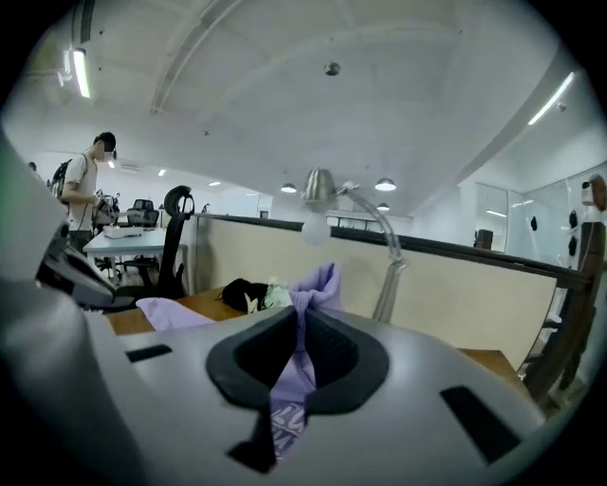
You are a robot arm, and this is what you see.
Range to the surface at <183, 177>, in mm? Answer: about 3350 mm
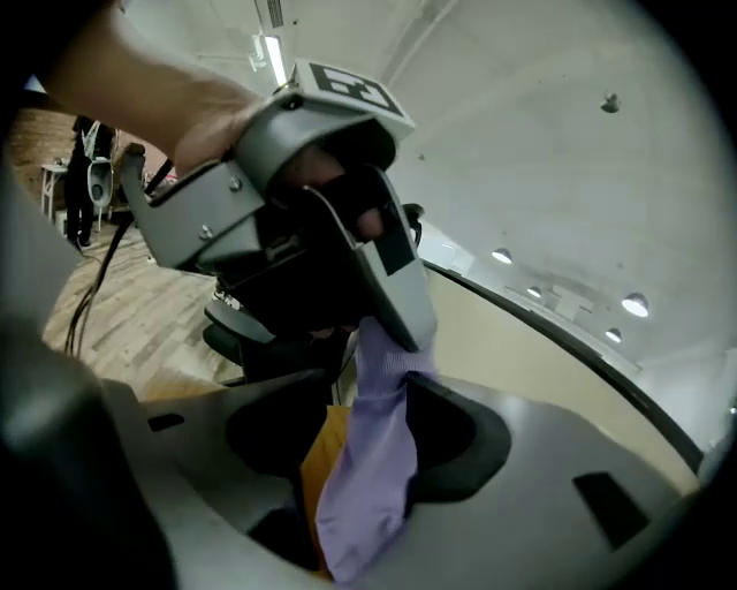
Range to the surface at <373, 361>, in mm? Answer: about 96 mm
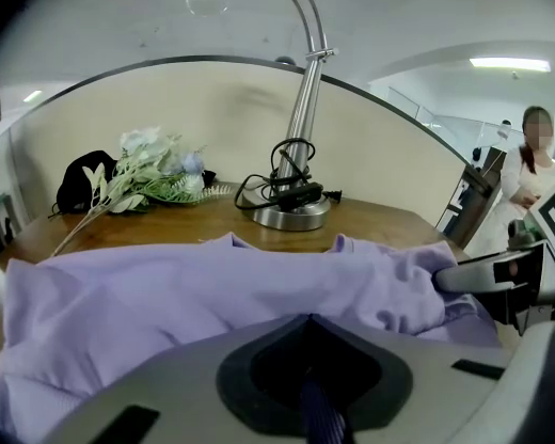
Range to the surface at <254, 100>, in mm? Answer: about 290 mm
